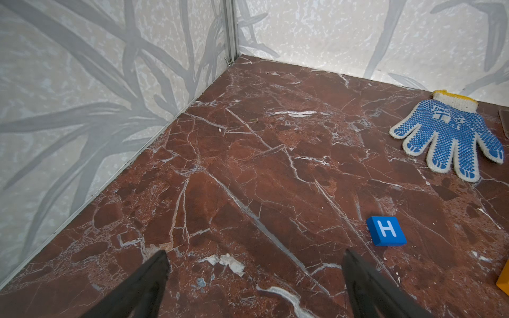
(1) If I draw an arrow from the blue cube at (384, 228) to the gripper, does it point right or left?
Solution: Left
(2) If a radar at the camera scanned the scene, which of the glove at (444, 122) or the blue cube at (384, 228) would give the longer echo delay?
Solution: The glove
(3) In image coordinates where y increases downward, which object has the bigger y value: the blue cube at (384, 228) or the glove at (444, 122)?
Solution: The blue cube
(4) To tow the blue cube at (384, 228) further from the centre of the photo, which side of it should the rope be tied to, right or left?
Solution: Right
